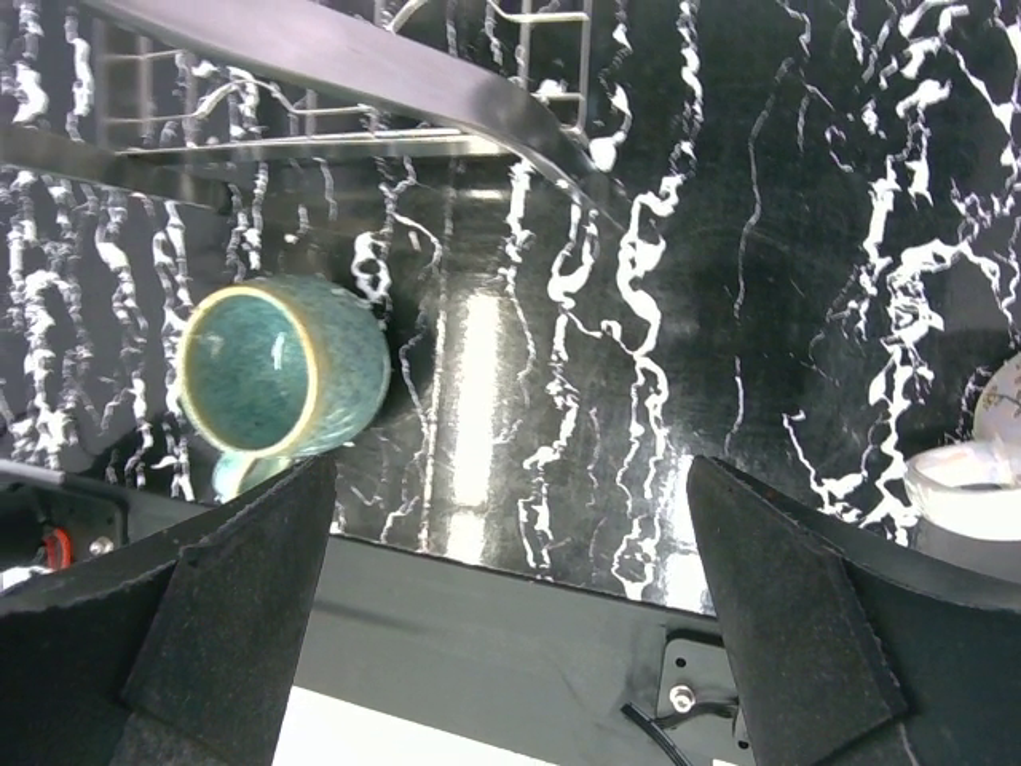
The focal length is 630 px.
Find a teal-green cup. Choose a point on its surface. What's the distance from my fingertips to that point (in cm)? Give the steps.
Where the fingertips would meet: pixel (509, 471), depth ~ 14.9 cm
Teal-green cup: pixel (284, 355), depth ~ 40.4 cm
Forward = object depth - fingertip depth = 40.4 - 14.9 = 25.5 cm
Right of the fingertips ~ -14.9 cm
Down from the fingertips ~ -4.2 cm
Distance = sqrt(forward**2 + right**2 + down**2) = sqrt(25.5**2 + (-14.9)**2 + (-4.2)**2) = 29.8 cm
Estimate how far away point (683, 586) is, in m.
0.361
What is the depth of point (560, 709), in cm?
38.8
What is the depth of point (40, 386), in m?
0.496
